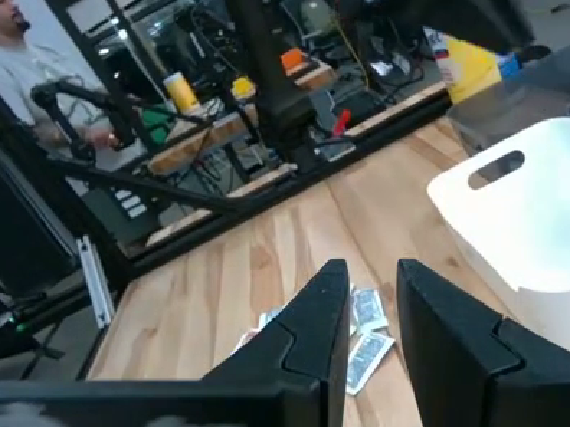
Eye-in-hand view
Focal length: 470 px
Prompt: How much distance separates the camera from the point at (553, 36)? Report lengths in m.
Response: Roughly 3.300 m from the viewpoint.

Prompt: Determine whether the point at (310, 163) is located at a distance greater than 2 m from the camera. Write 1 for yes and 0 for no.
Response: 0

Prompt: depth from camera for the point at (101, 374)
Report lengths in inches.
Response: Looks like 23.8 in.

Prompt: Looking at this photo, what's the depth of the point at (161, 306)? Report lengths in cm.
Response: Roughly 68.3 cm.

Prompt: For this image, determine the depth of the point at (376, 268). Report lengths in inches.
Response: 19.2 in from the camera.

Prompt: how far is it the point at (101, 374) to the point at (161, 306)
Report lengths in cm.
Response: 11.6 cm

